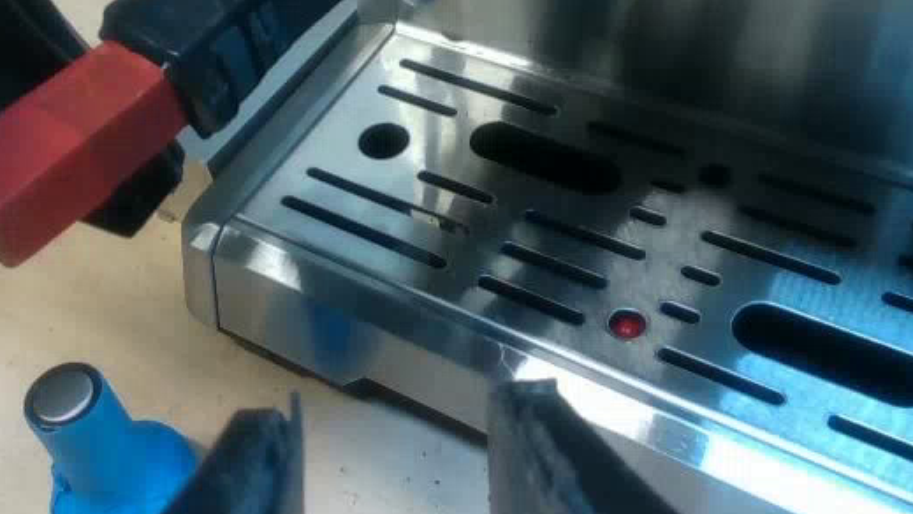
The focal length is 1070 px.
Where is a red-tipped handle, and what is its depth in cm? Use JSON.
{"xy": [46, 162], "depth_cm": 20.3}
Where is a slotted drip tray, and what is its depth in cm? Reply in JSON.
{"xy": [741, 273], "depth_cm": 33.0}
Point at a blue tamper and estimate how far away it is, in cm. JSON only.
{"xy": [120, 467], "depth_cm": 34.3}
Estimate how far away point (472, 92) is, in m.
0.403
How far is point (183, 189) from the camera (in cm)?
42.6
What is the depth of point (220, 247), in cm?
37.4
